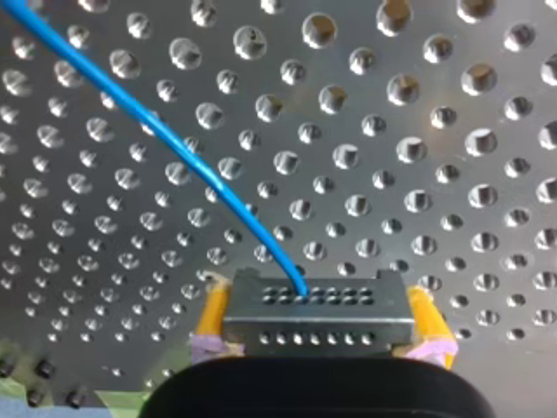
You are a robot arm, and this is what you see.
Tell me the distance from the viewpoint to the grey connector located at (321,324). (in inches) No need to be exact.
5 inches

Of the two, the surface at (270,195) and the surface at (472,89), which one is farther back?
The surface at (270,195)

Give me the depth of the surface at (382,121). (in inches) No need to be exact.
6 inches

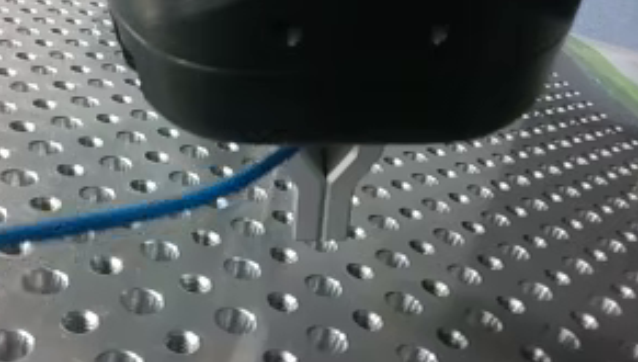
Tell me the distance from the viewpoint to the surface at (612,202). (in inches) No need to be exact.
10 inches

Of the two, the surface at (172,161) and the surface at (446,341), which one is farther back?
The surface at (172,161)

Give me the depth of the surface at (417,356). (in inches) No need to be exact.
6 inches

